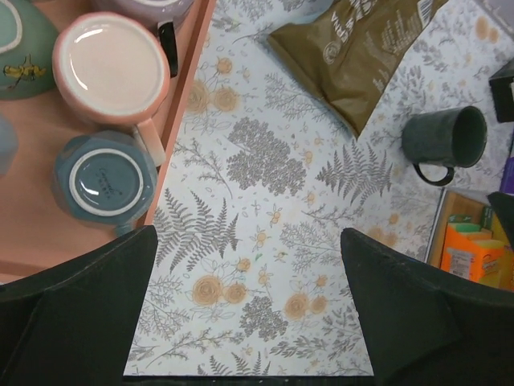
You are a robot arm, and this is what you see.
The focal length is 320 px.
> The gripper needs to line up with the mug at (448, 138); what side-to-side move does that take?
Compared with the fingertips, the mug at (448, 138) sits off to the side by 28.2cm right.
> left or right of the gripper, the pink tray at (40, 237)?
The lateral correction needed for the pink tray at (40, 237) is to the left.
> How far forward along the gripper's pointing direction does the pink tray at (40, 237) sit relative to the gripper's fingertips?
Along where the gripper points, the separation between its tips and the pink tray at (40, 237) is 7.9cm.
